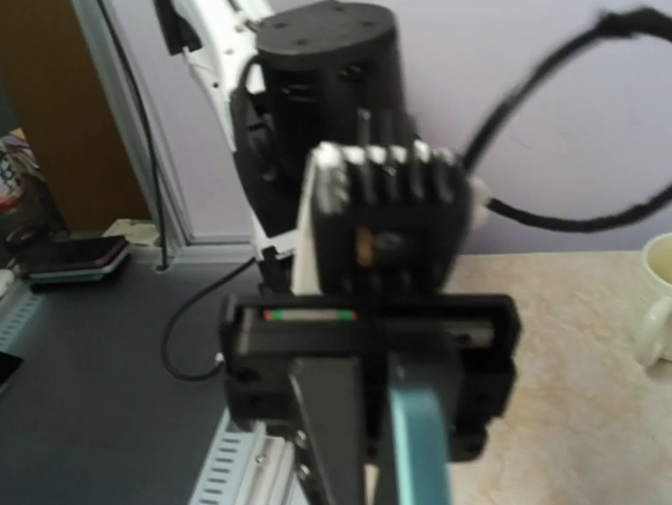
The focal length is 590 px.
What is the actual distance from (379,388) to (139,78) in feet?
1.970

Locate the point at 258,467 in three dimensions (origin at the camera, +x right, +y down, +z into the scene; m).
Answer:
(-0.068, 0.190, 0.501)

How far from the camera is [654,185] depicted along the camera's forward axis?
645 millimetres

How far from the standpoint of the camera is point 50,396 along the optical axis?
23.88 inches

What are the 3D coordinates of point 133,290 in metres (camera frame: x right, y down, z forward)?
(-0.263, 0.049, 0.743)

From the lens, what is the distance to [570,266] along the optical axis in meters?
0.645

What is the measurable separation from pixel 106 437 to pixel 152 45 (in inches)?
17.07

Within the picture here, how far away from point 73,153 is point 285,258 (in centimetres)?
123.3

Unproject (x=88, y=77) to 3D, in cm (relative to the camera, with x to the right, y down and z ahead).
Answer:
(-59.6, -42.3, 132.3)

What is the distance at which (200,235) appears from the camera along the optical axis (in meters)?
0.808

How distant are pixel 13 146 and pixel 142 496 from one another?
2.517 metres

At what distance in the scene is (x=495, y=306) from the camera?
193 mm

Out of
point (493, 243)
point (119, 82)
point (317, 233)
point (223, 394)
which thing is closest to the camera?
point (317, 233)

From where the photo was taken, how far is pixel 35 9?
123.6 centimetres

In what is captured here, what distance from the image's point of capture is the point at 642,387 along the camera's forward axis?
497mm

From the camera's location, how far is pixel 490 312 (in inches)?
7.64

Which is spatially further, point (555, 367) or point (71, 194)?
point (71, 194)

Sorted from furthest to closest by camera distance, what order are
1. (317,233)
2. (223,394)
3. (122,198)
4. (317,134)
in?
(122,198) → (223,394) → (317,134) → (317,233)

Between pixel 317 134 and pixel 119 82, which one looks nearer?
pixel 317 134

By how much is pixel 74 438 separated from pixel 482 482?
0.398 m

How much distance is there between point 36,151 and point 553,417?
59.07 inches

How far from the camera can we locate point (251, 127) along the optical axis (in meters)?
0.308

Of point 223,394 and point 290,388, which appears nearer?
point 290,388
